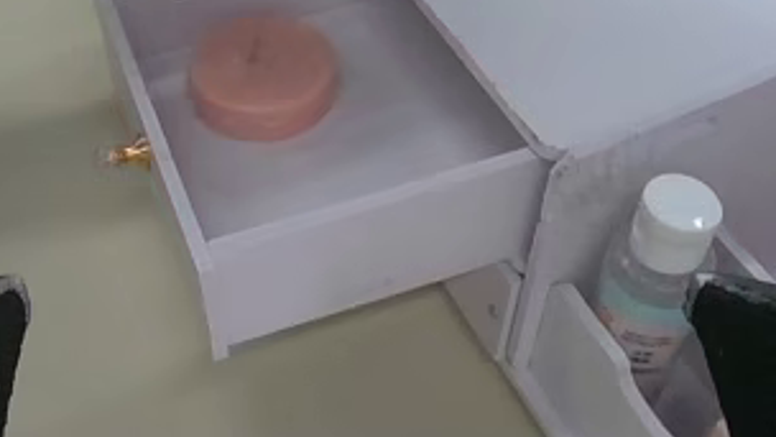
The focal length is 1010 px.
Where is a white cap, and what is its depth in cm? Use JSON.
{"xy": [677, 215], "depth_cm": 28.0}
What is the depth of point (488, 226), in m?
0.314
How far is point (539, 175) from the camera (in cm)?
30.4
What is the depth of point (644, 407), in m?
0.304
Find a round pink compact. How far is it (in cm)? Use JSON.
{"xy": [264, 80], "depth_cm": 35.8}
